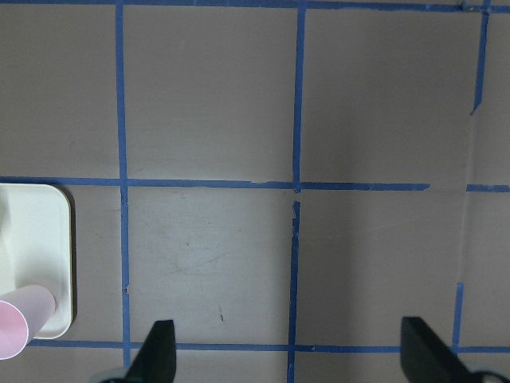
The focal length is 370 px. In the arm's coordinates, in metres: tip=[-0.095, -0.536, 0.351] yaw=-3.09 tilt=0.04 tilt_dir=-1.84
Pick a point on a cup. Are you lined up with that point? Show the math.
Cup: pixel (27, 307)
Going straight down, the gripper lands at: (265, 214)
Gap right in the picture ≈ -0.303 m
Gap up in the picture ≈ -0.103 m
Picture right, in the arm's axes = (cos(yaw), sin(yaw)) = (cos(-3.09), sin(-3.09)) = (-0.999, -0.052)
Picture up, in the arm's axes = (-sin(yaw), cos(yaw)) = (0.052, -0.999)
Move = gap right * picture right + gap up * picture up = -0.303 * (-0.999, -0.052) + (-0.103) * (0.052, -0.999) = (0.297, 0.119) m
Target = tip + move = (-0.095, -0.536) + (0.297, 0.119) = (0.202, -0.417) m
Distance to move = sqrt(0.297^2 + 0.119^2) = 0.320 m
Lined up (within 0.02 m)? 0.320 >= 0.02, so no
